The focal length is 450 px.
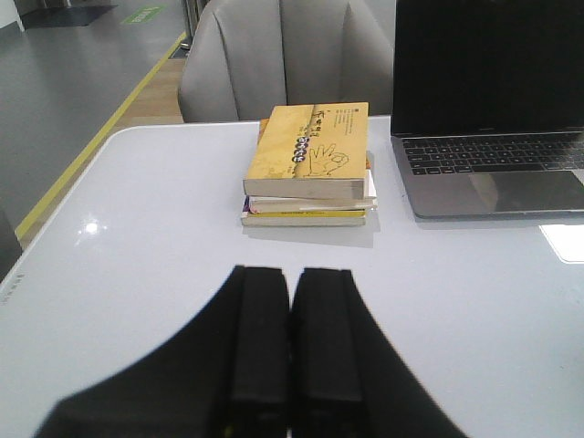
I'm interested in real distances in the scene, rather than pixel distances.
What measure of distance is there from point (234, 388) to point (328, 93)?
1008 mm

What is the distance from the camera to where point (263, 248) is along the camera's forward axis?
524 millimetres

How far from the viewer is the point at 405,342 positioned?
409 mm

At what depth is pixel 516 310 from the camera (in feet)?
1.415

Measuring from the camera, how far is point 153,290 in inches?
18.88

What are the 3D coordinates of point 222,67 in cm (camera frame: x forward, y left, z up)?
(97.8, 15.4, 28.7)

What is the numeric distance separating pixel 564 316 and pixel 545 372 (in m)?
0.072

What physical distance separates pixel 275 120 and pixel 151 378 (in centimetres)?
60.4

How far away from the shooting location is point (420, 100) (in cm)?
68.1

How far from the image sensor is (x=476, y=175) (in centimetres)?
60.5

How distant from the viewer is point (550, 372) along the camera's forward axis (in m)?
0.378

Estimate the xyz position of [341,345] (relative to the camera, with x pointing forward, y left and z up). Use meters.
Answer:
(0.084, -0.009, -0.027)

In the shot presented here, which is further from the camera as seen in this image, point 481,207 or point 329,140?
point 329,140

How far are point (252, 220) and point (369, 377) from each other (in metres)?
0.478

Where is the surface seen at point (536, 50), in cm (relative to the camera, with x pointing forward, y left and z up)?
(64.6, -34.8, 21.2)

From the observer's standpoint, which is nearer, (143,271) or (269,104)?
(143,271)

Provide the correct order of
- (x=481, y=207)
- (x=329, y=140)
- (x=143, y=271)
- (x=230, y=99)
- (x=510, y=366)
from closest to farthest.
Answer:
(x=510, y=366) < (x=143, y=271) < (x=481, y=207) < (x=329, y=140) < (x=230, y=99)

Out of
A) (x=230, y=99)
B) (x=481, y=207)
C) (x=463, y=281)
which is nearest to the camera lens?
(x=463, y=281)

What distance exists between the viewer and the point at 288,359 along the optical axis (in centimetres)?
8.1

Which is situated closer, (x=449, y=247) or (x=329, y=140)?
(x=449, y=247)

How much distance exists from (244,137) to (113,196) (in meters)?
0.233

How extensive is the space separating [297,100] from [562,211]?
66.7cm

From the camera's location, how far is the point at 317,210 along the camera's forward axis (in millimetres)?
543
